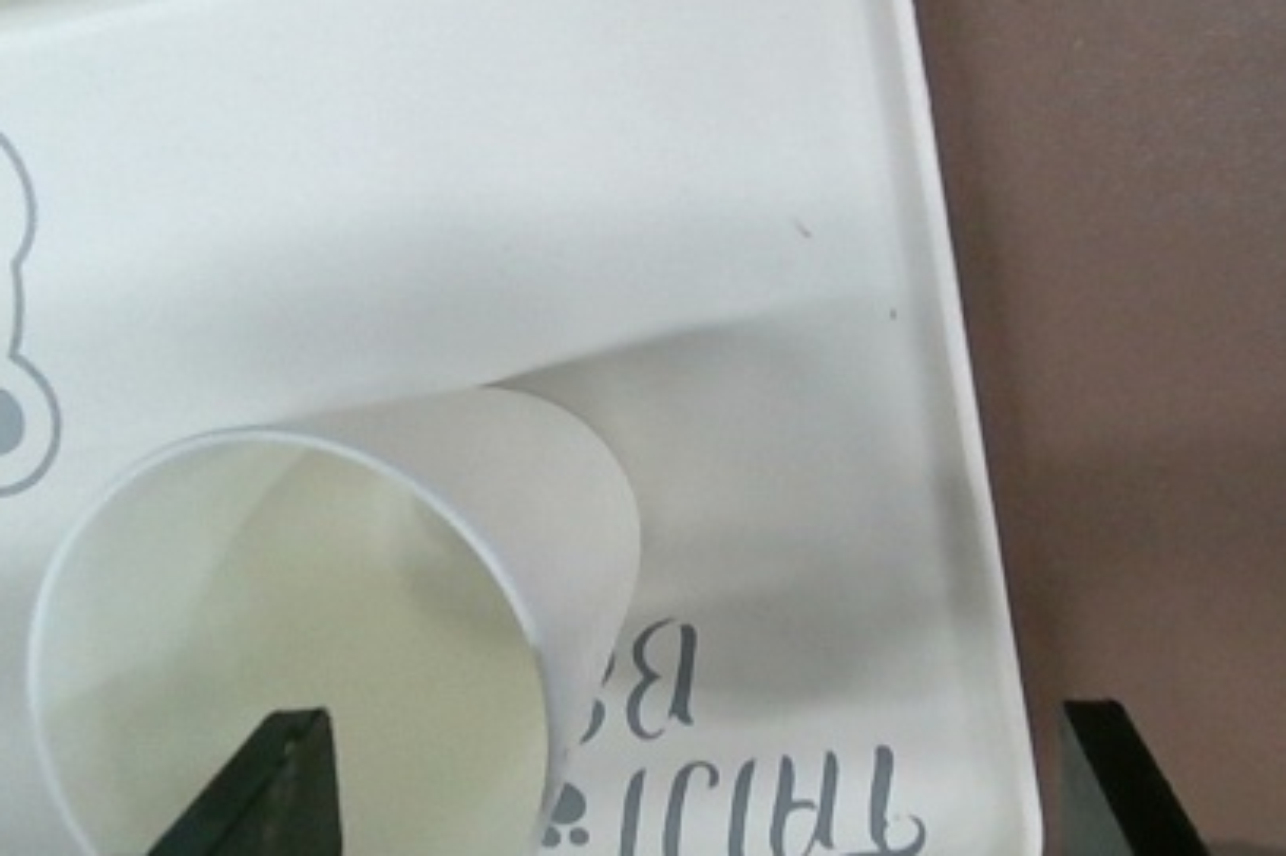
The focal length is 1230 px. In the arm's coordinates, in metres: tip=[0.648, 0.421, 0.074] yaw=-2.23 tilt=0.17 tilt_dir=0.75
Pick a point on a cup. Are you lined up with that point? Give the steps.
Cup: pixel (413, 565)
Where the gripper would land: (782, 554)
Error right in the picture ≈ -0.073 m
Error up in the picture ≈ -0.004 m
Picture right, in the arm's axes = (cos(yaw), sin(yaw)) = (cos(-2.23), sin(-2.23)) = (-0.612, -0.790)
Picture up, in the arm's axes = (-sin(yaw), cos(yaw)) = (0.790, -0.612)
Move = error right × picture right + error up × picture up = -0.073 × (-0.612, -0.790) + (-0.004) × (0.790, -0.612) = (0.042, 0.060) m
Target = tip + move = (0.648, 0.421) + (0.042, 0.060) = (0.690, 0.481) m
Distance to move = √(0.042² + 0.060²) = 0.073 m
Lined up (within 0.02 m)? 0.073 ≥ 0.02, so no
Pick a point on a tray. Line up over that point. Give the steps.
Tray: pixel (562, 122)
Where the gripper would land: (782, 554)
Error right in the picture ≈ -0.042 m
Error up in the picture ≈ 0.083 m
Picture right, in the arm's axes = (cos(yaw), sin(yaw)) = (cos(-2.23), sin(-2.23)) = (-0.612, -0.790)
Picture up, in the arm's axes = (-sin(yaw), cos(yaw)) = (0.790, -0.612)
Move = error right × picture right + error up × picture up = -0.042 × (-0.612, -0.790) + 0.083 × (0.790, -0.612) = (0.091, -0.018) m
Target = tip + move = (0.648, 0.421) + (0.091, -0.018) = (0.739, 0.403) m
Distance to move = √(0.091² + (-0.018)²) = 0.093 m
Lined up to begin with (within 0.02 m)? 0.093 ≥ 0.02, so no
